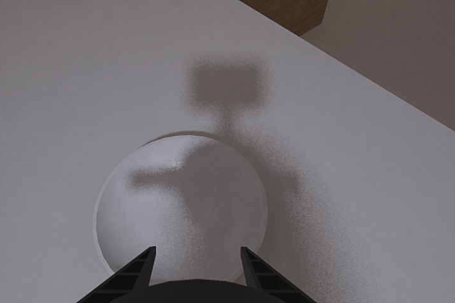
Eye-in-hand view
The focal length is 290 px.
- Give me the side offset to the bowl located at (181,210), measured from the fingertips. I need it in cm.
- 1.7 cm to the left or so.
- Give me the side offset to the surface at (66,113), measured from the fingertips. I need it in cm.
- 16.3 cm to the left or so.
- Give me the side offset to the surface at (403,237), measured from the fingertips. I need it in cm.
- 17.7 cm to the right or so.
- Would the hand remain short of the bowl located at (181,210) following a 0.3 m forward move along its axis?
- no
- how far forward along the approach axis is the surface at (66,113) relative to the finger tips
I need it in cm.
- About 24.2 cm, forward only.
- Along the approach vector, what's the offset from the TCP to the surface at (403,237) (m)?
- That'd be 0.110 m.
